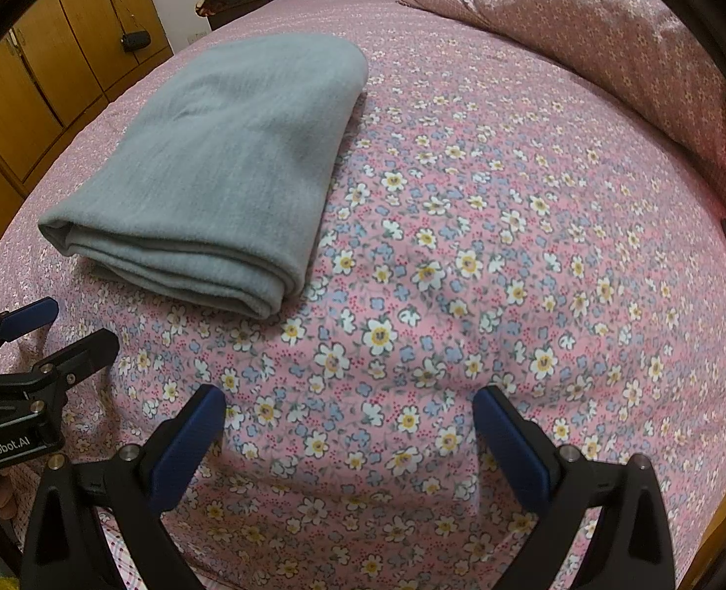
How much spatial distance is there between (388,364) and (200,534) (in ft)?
0.397

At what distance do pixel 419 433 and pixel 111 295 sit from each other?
17.9 centimetres

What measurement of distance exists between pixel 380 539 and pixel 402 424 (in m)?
0.054

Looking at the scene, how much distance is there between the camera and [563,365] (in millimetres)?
111

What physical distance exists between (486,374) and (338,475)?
0.072 m

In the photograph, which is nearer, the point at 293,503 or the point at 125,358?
the point at 293,503

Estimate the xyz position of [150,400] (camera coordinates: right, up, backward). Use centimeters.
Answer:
(-10.1, -5.1, -11.3)

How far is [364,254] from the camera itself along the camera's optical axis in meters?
0.131

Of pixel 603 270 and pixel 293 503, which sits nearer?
pixel 293 503

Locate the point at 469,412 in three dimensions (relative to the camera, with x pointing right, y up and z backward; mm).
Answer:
(43, -47, -111)

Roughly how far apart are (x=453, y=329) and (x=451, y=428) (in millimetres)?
40

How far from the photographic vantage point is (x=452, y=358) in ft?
0.383

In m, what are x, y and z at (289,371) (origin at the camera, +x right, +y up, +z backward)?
(-0.029, -0.031, -0.117)

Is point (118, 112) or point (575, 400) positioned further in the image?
point (118, 112)

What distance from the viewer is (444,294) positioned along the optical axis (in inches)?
4.92

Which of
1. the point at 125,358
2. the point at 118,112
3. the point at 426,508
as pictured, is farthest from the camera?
the point at 118,112

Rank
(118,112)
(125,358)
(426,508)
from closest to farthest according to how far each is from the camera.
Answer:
(426,508), (125,358), (118,112)

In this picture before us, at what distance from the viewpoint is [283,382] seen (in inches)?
4.57

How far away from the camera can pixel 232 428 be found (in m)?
0.109

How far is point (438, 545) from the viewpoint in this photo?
9.3cm

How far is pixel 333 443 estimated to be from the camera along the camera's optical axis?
106 mm

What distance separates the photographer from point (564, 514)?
1.77 inches

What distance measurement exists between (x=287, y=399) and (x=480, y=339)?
0.083 m
